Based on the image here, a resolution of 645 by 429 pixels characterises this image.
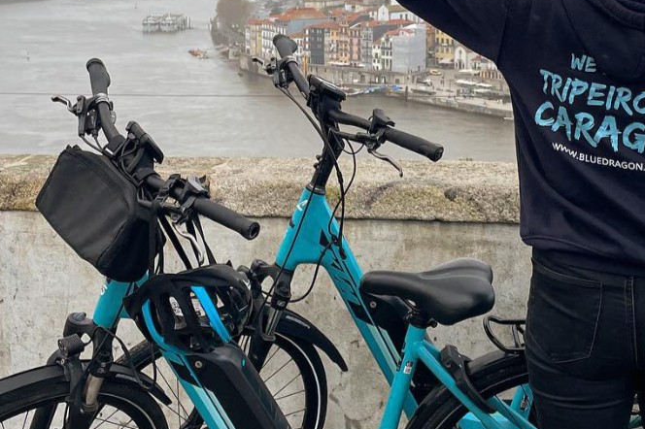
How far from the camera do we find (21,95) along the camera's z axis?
7105mm

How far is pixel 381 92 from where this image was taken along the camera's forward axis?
161 inches

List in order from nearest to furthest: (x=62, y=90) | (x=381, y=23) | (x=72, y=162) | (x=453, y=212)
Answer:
1. (x=72, y=162)
2. (x=453, y=212)
3. (x=381, y=23)
4. (x=62, y=90)

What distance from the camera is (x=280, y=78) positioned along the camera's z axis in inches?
91.3

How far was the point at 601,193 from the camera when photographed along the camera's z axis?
1.62 meters

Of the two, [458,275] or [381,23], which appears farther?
[381,23]

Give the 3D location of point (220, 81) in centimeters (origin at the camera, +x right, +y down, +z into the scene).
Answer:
(-69, -91, 660)

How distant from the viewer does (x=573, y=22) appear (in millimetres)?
1595

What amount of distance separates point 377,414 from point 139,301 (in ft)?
3.41

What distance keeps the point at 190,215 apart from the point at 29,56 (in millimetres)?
6355

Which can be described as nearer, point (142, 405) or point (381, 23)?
point (142, 405)

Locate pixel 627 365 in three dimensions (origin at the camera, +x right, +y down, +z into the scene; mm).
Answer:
(528, 262, 1666)

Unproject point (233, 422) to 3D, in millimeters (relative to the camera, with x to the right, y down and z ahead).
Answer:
(-220, 518, 2446)

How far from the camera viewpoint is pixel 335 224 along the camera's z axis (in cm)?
254

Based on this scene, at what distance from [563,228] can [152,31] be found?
7.00 metres

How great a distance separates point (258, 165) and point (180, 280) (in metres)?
0.94

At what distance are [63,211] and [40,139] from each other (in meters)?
3.77

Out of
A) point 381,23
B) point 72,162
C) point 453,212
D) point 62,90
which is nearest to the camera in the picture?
point 72,162

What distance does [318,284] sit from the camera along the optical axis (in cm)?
296

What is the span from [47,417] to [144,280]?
1.44 feet

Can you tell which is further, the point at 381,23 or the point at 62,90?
the point at 62,90

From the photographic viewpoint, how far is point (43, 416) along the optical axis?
2.38 meters

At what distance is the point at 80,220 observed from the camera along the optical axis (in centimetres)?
210
